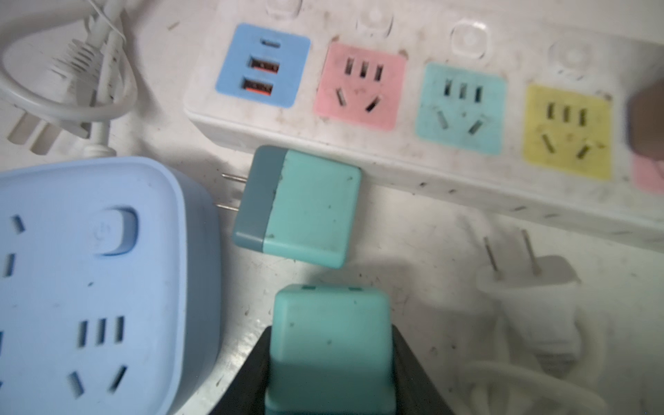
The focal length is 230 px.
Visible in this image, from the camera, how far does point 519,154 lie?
0.091 metres

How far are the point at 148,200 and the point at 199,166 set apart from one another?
0.128ft

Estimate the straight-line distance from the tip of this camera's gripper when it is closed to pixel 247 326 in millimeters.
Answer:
40

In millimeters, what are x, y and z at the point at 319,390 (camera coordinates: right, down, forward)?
(-4, 53, 71)

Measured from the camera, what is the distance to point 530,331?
3.53 inches

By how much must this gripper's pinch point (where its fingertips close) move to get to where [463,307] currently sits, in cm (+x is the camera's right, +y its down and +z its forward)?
(6.3, -0.5, 1.4)

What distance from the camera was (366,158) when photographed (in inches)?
3.69

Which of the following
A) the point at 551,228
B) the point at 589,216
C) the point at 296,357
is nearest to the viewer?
the point at 296,357

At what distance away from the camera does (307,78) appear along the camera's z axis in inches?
3.88

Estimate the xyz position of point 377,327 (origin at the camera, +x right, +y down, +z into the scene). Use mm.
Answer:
(15, 38, 76)

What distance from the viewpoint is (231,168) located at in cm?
12.3

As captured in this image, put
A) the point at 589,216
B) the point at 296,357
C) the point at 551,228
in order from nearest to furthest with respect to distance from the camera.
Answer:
the point at 296,357 < the point at 589,216 < the point at 551,228

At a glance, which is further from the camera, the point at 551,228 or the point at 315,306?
the point at 551,228

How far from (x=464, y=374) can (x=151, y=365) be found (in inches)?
4.76

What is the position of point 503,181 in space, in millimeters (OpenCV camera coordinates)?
(66, -8, 90)

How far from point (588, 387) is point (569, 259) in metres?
0.054

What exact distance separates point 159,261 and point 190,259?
10 mm

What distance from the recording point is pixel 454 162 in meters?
0.091

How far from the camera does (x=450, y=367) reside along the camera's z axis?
0.103 m

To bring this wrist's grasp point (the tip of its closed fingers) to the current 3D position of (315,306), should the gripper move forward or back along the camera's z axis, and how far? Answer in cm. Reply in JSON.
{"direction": "back", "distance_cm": 1.8}

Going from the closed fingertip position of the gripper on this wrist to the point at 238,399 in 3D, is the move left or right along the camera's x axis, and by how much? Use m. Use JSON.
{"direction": "left", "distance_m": 0.023}

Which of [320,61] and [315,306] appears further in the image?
[320,61]

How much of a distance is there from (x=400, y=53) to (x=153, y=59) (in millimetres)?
141

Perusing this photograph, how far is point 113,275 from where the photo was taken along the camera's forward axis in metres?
0.083

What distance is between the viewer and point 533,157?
0.091 meters

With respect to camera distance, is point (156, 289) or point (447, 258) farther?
point (447, 258)

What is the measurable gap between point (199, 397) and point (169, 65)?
0.535 feet
